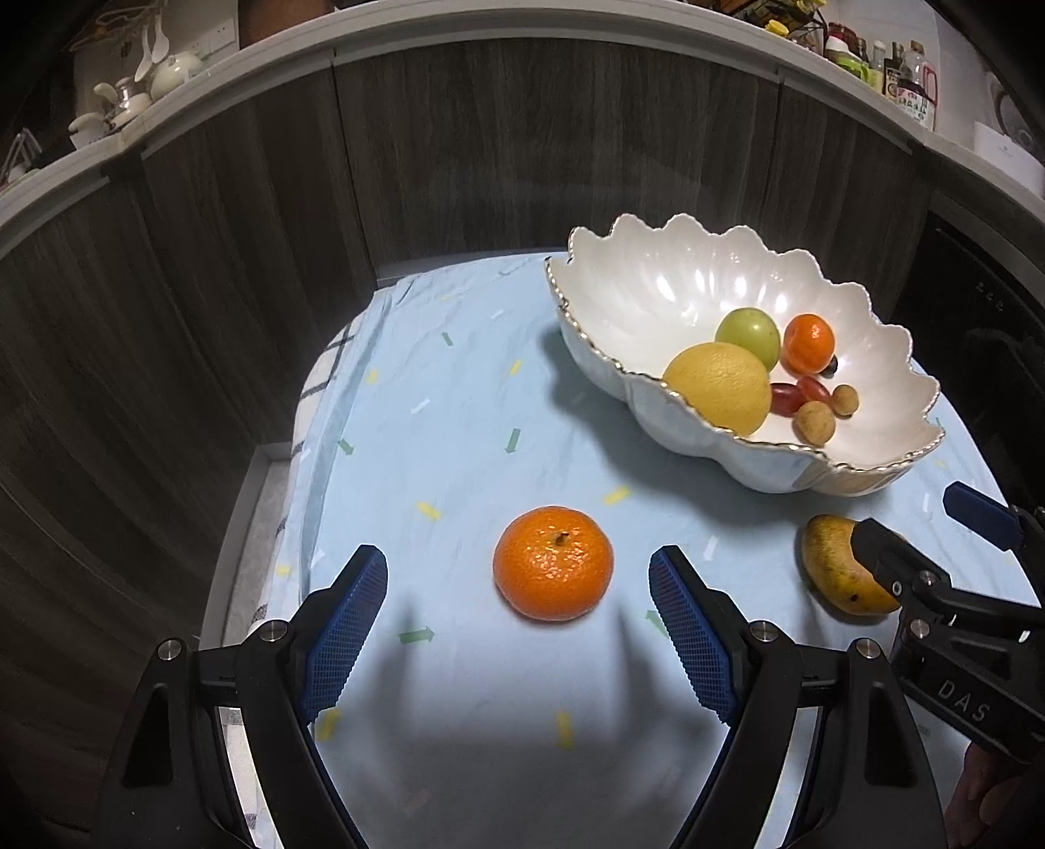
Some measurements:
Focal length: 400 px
Toward the blue cloth at (458,405), does the loose tangerine at (552,562) need to move up or down in the image?
A. up
B. down
Answer:
A
Against the loose tangerine at (552,562), is the blue cloth at (458,405) nearer to or farther from the camera? Select closer or farther.
A. farther
B. closer
Answer:
A
Does the loose tangerine at (552,562) have a width above 0.02 m?
A. No
B. Yes
Answer:
B
